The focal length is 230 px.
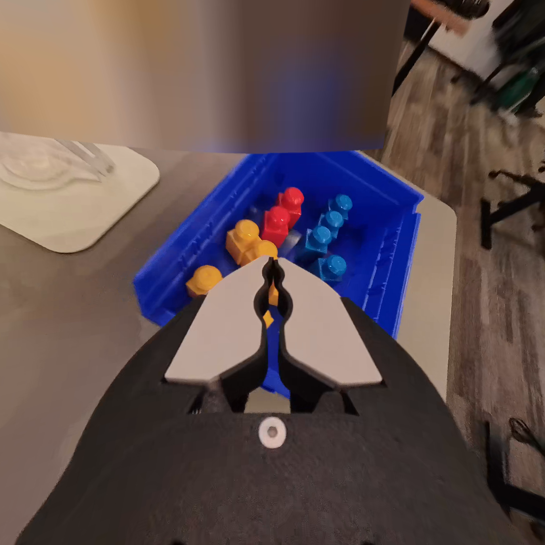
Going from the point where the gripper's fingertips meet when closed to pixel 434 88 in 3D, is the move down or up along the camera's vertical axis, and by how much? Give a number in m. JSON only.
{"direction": "up", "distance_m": 2.150}

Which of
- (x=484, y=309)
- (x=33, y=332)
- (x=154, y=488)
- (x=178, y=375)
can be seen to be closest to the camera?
(x=154, y=488)

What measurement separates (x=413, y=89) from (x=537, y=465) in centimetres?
331.5

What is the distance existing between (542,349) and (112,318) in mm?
2415

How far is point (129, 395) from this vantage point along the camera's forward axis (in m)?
0.060

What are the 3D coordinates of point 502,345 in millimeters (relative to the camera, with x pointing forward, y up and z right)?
(1452, -463, 1461)

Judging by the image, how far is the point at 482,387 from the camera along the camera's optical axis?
4.216 ft

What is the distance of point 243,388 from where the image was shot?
7.2 centimetres

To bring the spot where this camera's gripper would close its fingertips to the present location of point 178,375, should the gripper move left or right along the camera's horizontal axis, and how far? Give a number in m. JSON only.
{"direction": "left", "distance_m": 0.027}

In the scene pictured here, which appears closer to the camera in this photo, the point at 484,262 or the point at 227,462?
the point at 227,462

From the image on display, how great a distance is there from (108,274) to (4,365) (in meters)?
0.112

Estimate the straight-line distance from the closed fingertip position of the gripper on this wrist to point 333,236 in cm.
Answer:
19.7

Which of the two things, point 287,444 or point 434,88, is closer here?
point 287,444

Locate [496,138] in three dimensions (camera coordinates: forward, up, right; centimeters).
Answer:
(265.5, 155.4, 260.5)

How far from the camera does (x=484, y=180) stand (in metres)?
2.203

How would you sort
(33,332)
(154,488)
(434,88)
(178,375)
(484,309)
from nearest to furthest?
(154,488), (178,375), (33,332), (484,309), (434,88)

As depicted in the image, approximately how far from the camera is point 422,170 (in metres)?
1.972

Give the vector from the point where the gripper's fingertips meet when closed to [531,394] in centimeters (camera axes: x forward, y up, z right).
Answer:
(122.1, -73.4, 154.5)

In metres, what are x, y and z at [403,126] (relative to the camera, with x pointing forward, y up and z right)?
(2.159, 1.377, 1.240)

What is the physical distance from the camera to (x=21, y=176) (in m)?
0.261

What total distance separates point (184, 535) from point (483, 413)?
1.795 m

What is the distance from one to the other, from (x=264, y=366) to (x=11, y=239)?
33.0cm

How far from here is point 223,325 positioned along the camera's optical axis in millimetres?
82

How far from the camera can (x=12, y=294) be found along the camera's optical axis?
22.6cm

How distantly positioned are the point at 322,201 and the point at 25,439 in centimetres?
42.3

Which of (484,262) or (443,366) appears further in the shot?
(484,262)

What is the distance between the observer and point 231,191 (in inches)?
9.72
